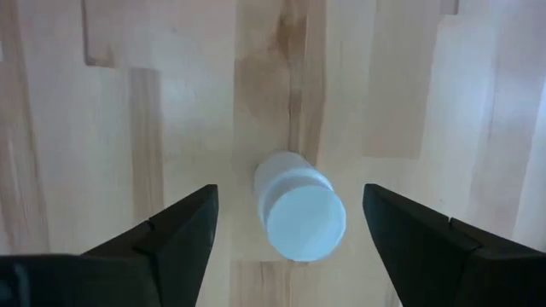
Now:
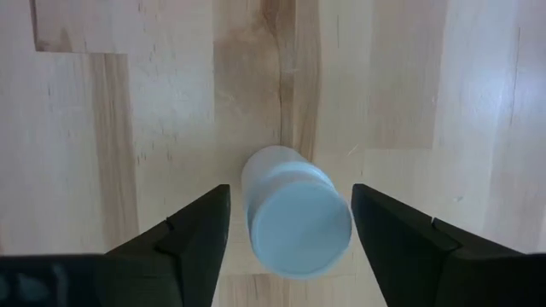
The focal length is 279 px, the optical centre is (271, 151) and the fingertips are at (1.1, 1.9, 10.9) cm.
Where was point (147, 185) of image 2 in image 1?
[172, 180]
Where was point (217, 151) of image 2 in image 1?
[234, 154]
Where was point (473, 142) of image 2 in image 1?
[456, 153]
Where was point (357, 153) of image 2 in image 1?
[356, 159]
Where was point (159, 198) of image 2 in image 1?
[183, 190]
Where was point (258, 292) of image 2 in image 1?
[264, 276]
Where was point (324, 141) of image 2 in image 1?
[326, 149]
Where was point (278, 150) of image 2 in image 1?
[287, 156]
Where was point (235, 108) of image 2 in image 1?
[250, 118]
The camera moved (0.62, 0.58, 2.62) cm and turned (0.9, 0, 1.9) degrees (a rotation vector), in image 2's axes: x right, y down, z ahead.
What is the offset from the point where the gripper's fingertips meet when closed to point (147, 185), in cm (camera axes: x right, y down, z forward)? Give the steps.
Same point in image 1: (172, 180)
Lens distortion: small
With the camera's turn undone = (172, 180) rotated by (-0.9, 0, -1.9) degrees = (173, 188)
Disparity in x = 173 − 147 = 26 px
Pixels from centre = 173 − 271 = -98 px
Depth = (focal length × move right − pixels from centre × move ahead) ÷ disparity = (279 × 0.62 − (-98) × 2.62) ÷ 26 = (172.98 − (-256.76)) ÷ 26 = 429.74 ÷ 26 = 16.5 cm
Right of the camera = (x − centre x) × depth ÷ focal length = (147 − 271) × 16.5 ÷ 279 = -7.3 cm
Down from the camera = (y − centre y) × depth ÷ focal length = (185 − 151) × 16.5 ÷ 279 = 2.0 cm
Offset = (right, down, depth) − fingertips = (-7.3, 2.0, 16.5) − (1.1, 1.9, 10.9) = (-8.4, 0.1, 5.6) cm
Is that point where the fingertips would close? no
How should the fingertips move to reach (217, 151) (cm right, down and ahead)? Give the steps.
Same point in image 1: (234, 154)
Lens distortion: small
With the camera's turn undone = (234, 154) rotated by (-0.9, 0, -1.9) degrees = (234, 160)
Disparity in x = 234 − 217 = 17 px
Pixels from centre = 234 − 271 = -37 px
Depth = (focal length × move right − pixels from centre × move ahead) ÷ disparity = (279 × 0.62 − (-37) × 2.62) ÷ 17 = (172.98 − (-96.94)) ÷ 17 = 269.92 ÷ 17 = 15.9 cm
Right of the camera = (x − centre x) × depth ÷ focal length = (217 − 271) × 15.9 ÷ 279 = -3.1 cm
Down from the camera = (y − centre y) × depth ÷ focal length = (151 − 151) × 15.9 ÷ 279 = 0.0 cm
Offset = (right, down, depth) − fingertips = (-3.1, 0.0, 15.9) − (1.1, 1.9, 10.9) = (-4.2, -1.9, 5.0) cm
Is that point where the fingertips would close? no
